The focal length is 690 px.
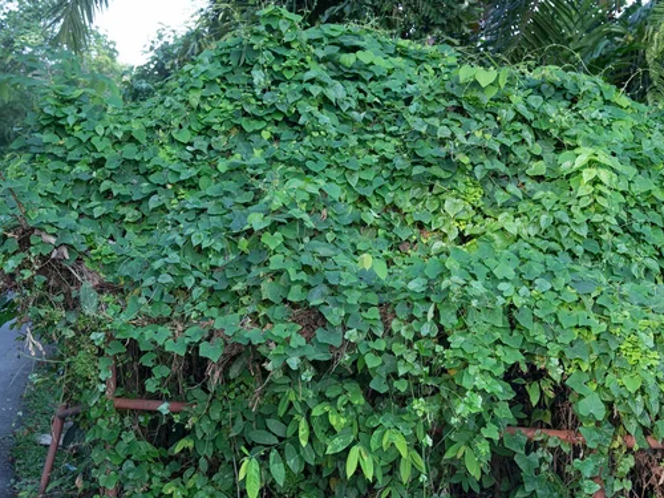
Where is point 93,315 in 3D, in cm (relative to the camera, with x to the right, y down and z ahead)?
(-101, 28, 292)

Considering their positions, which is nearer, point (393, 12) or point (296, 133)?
point (296, 133)

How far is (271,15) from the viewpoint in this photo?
12.7ft

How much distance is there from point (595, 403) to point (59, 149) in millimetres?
2909

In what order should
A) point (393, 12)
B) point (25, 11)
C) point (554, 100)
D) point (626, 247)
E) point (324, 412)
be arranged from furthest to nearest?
point (25, 11), point (393, 12), point (554, 100), point (626, 247), point (324, 412)

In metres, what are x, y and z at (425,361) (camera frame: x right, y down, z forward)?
(0.37, 0.45, 2.72)

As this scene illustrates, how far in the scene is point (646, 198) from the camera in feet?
12.0

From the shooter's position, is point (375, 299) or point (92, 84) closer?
point (375, 299)

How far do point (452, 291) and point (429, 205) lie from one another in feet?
3.30

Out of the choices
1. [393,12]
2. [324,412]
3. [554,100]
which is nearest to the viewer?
[324,412]

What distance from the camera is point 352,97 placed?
387 cm

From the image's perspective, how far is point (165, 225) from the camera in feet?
11.4

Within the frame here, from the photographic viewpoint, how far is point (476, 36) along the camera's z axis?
6568 millimetres

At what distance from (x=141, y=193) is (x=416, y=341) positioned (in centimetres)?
171

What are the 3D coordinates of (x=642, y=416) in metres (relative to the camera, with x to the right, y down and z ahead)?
(1.22, 0.66, 2.71)

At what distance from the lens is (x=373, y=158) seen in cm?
360

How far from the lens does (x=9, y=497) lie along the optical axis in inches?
170

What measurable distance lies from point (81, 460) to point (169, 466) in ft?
4.96

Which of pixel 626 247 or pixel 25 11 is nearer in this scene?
pixel 626 247

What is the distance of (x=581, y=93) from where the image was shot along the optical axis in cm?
397

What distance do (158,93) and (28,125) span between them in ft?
2.63

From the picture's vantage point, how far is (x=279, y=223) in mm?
3030

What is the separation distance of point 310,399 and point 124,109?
2.27 meters
